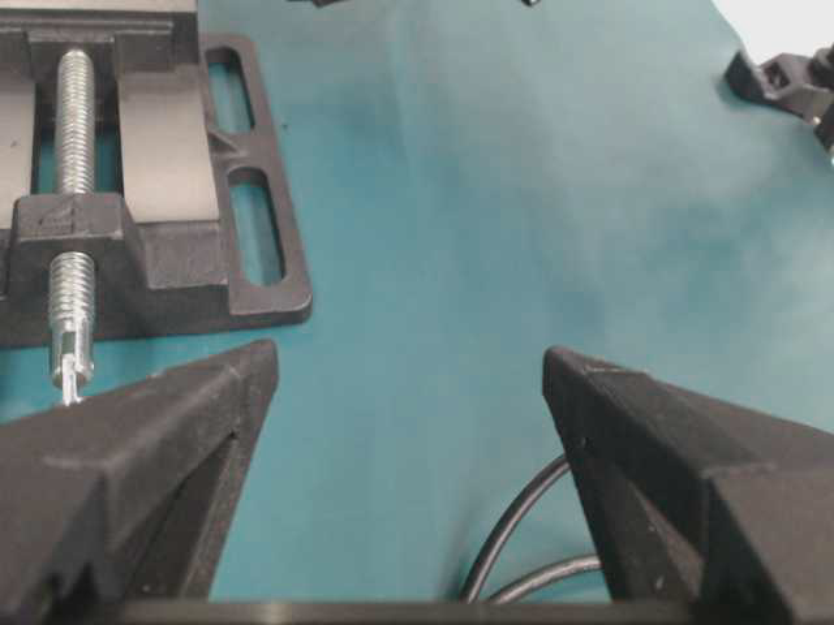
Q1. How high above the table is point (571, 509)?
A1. Its height is 0 millimetres.

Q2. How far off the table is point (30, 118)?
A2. It's 32 millimetres up.

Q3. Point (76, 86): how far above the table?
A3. Its height is 47 millimetres.

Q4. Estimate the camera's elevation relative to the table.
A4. The camera is at 259 millimetres.

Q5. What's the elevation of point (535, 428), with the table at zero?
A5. Its height is 0 millimetres.

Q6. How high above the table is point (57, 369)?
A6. Its height is 46 millimetres.

